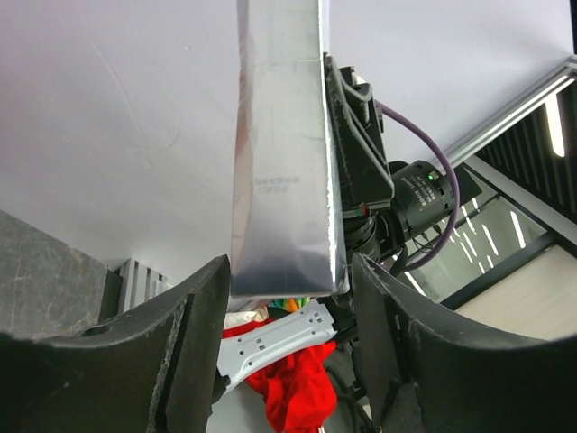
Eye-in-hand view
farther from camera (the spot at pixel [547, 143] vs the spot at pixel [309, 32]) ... The spot at pixel [547, 143].
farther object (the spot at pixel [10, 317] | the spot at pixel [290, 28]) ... The spot at pixel [10, 317].
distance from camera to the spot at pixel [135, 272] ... 68.5 centimetres.
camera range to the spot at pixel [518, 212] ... 421.9 centimetres.
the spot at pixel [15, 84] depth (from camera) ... 46.9 centimetres.
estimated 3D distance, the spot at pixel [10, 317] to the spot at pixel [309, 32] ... 51.2 centimetres.
